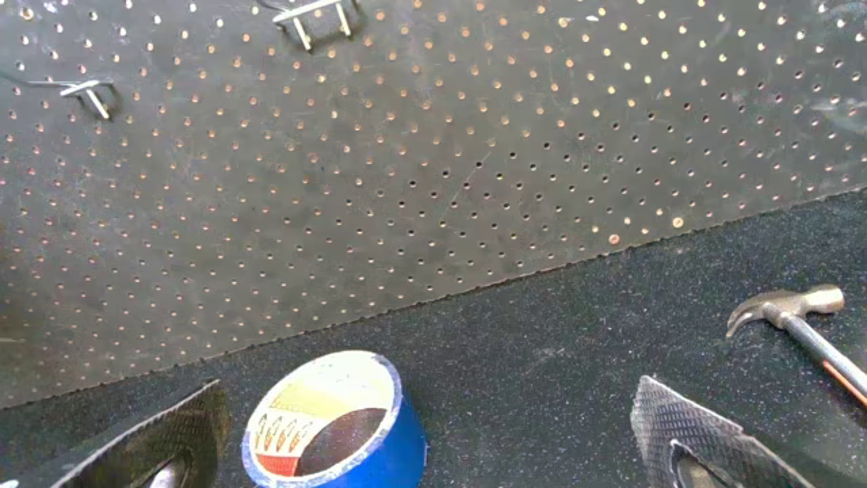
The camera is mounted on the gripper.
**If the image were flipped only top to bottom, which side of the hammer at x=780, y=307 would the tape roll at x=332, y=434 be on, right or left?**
Left

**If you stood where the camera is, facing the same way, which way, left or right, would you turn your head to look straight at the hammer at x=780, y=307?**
Right

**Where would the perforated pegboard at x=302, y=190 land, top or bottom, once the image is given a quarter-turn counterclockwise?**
Bottom

